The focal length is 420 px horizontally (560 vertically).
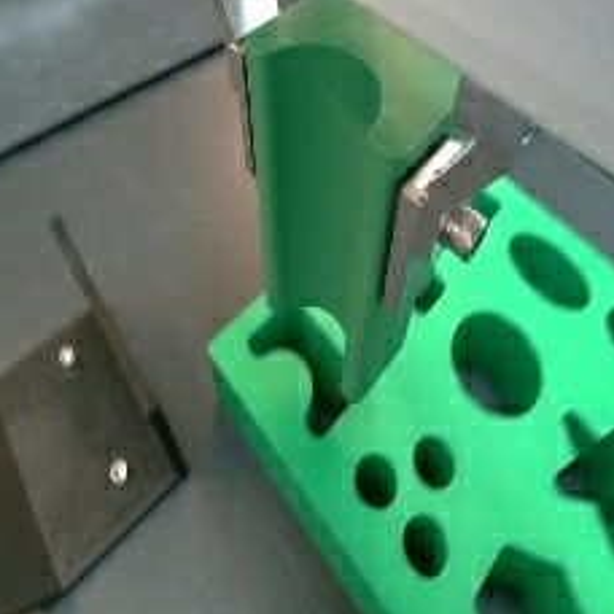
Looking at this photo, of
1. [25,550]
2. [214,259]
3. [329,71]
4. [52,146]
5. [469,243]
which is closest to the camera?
[469,243]

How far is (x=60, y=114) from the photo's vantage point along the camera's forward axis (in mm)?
386

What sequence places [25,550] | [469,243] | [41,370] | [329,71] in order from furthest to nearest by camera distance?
1. [41,370]
2. [25,550]
3. [329,71]
4. [469,243]

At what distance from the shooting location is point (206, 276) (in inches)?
12.80

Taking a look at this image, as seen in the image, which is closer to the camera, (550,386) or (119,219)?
(550,386)

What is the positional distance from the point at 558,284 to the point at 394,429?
0.524ft

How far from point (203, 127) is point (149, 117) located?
5.4cm

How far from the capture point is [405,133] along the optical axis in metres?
0.107

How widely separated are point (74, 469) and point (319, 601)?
155 millimetres

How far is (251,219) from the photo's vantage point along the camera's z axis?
0.353m

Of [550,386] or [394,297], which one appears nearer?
[394,297]

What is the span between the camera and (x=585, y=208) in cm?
37.1

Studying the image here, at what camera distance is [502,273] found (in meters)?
0.272

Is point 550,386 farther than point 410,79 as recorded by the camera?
Yes

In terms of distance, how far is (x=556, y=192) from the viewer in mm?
378

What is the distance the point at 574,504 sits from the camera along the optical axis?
0.684ft

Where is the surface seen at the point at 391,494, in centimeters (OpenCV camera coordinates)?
(4.5, 7.4, 22.2)

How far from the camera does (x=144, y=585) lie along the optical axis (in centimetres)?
23.3

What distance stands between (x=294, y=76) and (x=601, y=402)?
0.220 meters

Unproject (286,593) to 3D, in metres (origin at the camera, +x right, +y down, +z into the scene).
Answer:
(-0.011, 0.119, 0.234)

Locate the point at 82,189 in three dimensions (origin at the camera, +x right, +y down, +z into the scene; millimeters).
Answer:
(-194, -76, 360)

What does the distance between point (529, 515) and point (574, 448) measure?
0.054m

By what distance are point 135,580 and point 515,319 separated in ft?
0.817
